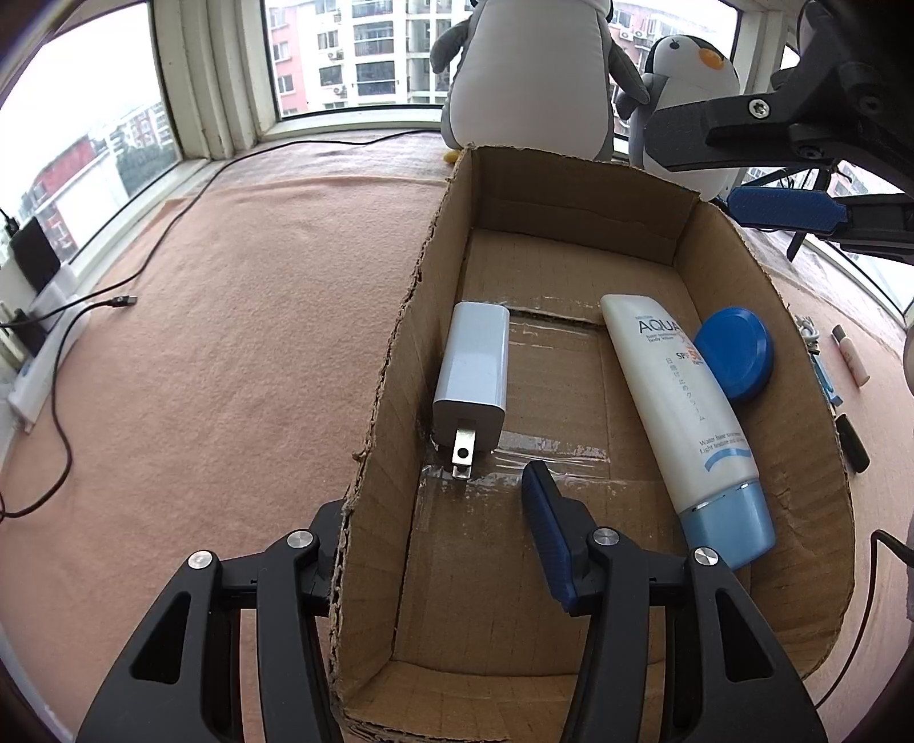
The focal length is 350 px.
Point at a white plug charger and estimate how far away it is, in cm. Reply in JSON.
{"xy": [472, 371], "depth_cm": 11.6}
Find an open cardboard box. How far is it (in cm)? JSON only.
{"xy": [577, 166], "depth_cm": 17.8}
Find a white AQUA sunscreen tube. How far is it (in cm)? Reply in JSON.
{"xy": [680, 411], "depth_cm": 11.6}
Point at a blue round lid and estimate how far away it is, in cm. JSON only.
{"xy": [734, 351], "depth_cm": 13.1}
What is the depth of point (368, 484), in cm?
7.4
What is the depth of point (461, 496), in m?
0.125
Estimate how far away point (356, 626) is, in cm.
6.3
